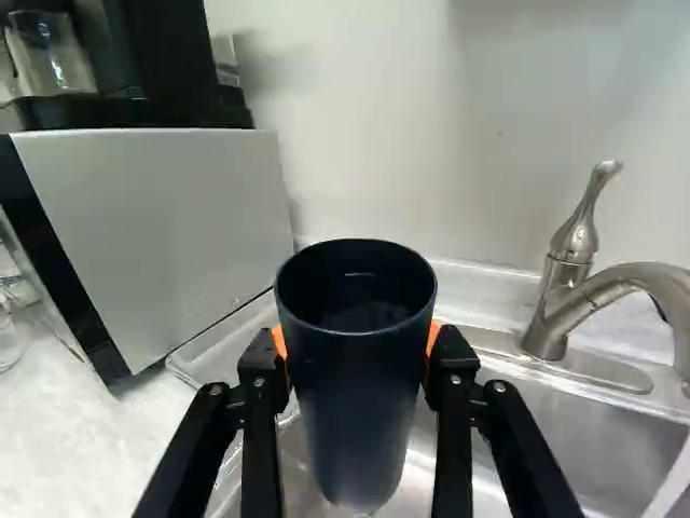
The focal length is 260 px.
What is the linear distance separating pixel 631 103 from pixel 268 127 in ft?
1.97

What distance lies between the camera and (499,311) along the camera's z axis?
458mm

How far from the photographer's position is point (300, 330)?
9.4 centimetres

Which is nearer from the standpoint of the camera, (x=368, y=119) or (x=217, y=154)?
(x=217, y=154)

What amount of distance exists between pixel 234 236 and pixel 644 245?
0.63 meters

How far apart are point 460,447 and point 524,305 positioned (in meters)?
0.42

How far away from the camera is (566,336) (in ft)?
1.07

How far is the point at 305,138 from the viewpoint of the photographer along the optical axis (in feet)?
1.75

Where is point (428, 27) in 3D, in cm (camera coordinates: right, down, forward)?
(11.0, -35.4, 37.0)

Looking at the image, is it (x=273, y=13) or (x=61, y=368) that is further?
(x=273, y=13)

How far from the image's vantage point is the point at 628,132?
0.32 meters

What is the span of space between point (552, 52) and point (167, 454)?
1.738 ft

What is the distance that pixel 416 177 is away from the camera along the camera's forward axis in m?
0.46

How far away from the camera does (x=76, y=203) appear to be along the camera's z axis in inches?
10.18

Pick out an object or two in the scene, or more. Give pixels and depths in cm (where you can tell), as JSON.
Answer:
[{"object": "sink", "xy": [562, 433], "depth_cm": 35.0}, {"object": "dark blue cup", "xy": [350, 433]}, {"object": "clear tray", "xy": [205, 351]}]

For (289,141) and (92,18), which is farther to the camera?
(289,141)

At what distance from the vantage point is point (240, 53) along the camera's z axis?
1.710ft

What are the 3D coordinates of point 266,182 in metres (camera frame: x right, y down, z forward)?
(-0.163, -0.160, 0.481)
